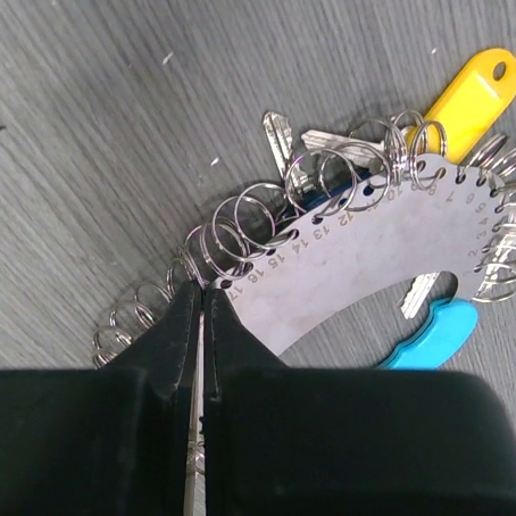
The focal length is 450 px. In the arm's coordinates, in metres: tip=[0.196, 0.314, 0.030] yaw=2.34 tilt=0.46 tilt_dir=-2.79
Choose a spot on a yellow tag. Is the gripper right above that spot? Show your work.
Yellow tag: pixel (476, 96)
Spot straight below the gripper: (195, 277)
Offset right in the picture ≈ 0.094 m
Offset up in the picture ≈ 0.062 m
Picture right, in the arm's axes = (cos(yaw), sin(yaw)) = (cos(2.34), sin(2.34)) = (-0.696, 0.718)
Picture up, in the arm's axes = (-sin(yaw), cos(yaw)) = (-0.718, -0.696)
Move = offset right · picture right + offset up · picture up = 0.094 · (-0.696, 0.718) + 0.062 · (-0.718, -0.696) = (-0.110, 0.024) m
Goal = tip + move = (0.196, 0.314) + (-0.110, 0.024) = (0.086, 0.338) m
Distance to move = √((-0.110)² + 0.024²) = 0.113 m
Lined up (within 0.02 m)? 0.113 ≥ 0.02, so no
